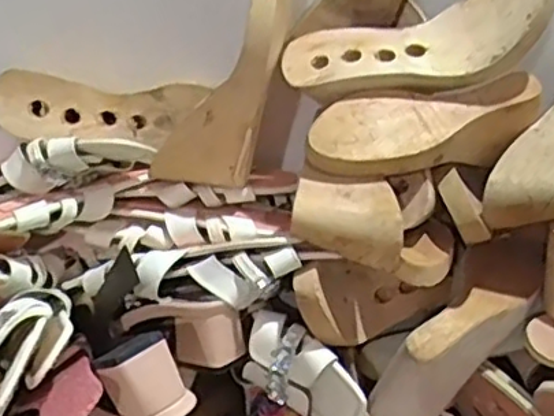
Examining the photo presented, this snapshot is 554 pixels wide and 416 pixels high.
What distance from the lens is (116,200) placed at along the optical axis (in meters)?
0.741

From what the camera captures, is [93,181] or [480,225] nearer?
[480,225]

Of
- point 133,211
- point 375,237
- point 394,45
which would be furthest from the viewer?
point 133,211

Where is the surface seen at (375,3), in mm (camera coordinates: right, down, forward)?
(89, -182, 690)

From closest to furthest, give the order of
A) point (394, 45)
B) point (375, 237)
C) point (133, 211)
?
1. point (375, 237)
2. point (394, 45)
3. point (133, 211)

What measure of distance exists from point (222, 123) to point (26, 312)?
227mm

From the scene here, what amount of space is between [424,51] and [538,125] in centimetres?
12.5

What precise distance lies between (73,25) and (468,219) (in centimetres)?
44.8

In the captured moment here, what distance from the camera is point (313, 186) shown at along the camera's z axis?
0.641 m

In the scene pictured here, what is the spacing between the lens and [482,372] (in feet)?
2.288

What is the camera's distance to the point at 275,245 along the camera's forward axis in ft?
2.087

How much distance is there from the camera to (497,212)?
64.4 cm

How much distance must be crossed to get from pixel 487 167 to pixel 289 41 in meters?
0.212

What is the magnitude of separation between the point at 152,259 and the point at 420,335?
0.241 meters

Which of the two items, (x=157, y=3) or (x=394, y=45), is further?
(x=157, y=3)

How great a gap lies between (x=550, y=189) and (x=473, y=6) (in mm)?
177

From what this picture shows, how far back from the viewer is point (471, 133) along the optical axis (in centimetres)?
65.4

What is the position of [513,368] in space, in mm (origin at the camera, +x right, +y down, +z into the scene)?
(234, 158, 732)

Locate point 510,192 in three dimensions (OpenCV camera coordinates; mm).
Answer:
(201, -14, 646)

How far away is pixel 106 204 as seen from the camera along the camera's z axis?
0.717 metres

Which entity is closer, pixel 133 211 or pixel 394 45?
pixel 394 45

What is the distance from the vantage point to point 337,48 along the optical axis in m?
0.674

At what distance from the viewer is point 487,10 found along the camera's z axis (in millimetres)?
670
